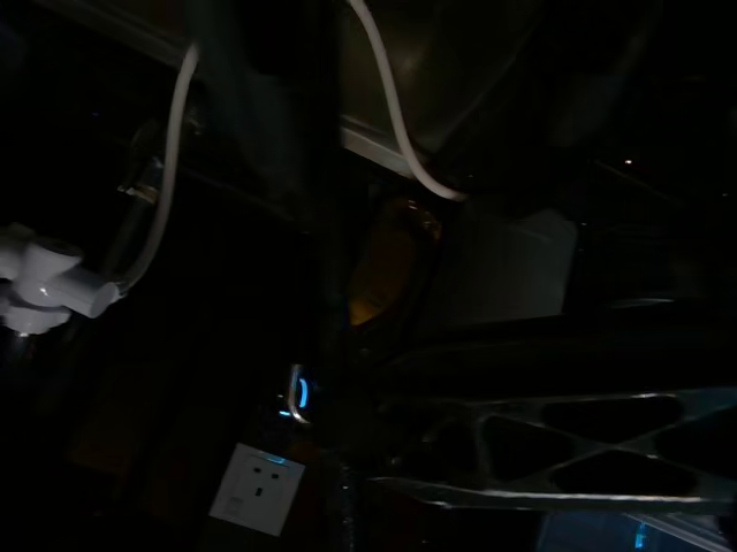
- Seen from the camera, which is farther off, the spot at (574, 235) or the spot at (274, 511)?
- the spot at (274, 511)
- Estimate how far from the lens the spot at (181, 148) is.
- Approximately 51.0 cm.
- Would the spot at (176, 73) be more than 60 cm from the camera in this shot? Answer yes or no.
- no
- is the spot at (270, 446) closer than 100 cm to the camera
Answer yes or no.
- yes
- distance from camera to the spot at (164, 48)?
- I'd say 44.2 cm.
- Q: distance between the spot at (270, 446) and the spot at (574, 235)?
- Just about 38.3 cm.
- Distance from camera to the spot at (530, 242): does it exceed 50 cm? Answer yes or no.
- no
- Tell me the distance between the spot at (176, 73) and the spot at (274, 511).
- Best guess: 47.3 cm.
